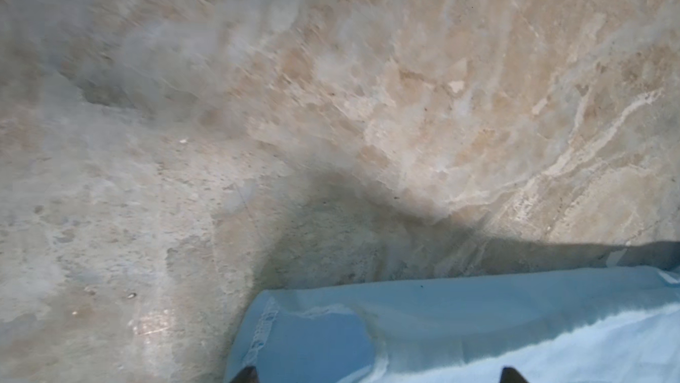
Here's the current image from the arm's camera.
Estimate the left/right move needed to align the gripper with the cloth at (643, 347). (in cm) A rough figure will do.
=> right: 24 cm
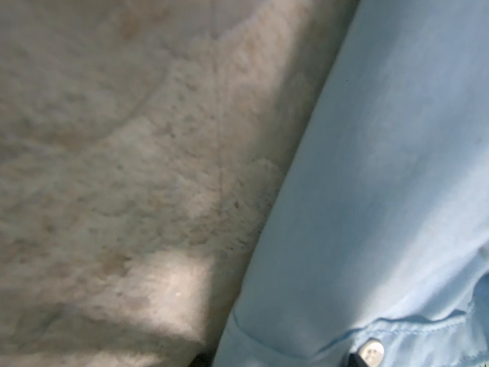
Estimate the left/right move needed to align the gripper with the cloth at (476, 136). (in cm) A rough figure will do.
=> right: 5 cm
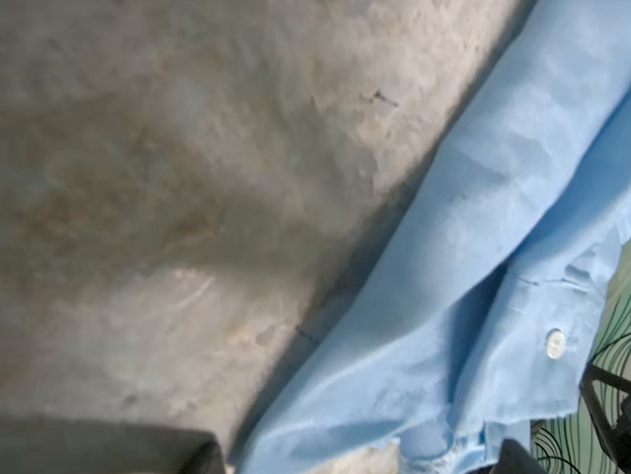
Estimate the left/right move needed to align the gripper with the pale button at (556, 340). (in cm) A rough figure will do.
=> right: 7 cm
